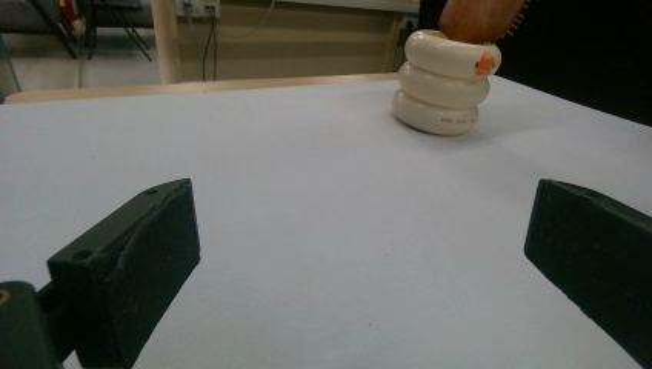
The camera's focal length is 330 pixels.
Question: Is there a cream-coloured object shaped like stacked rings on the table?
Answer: Yes, there is.

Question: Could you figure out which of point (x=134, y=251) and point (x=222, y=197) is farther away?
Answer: point (x=222, y=197)

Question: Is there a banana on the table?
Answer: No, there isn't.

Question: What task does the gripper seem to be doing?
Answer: The open gripper seems to be getting ready to reach for something on the table, though it isn't holding anything yet.

